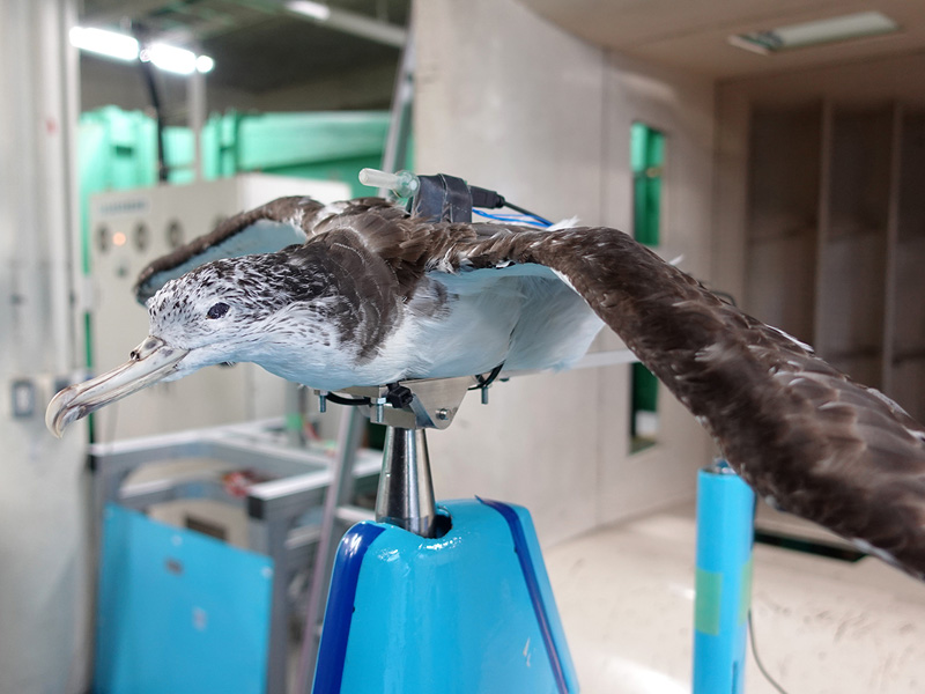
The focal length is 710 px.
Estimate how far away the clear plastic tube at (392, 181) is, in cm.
58.0
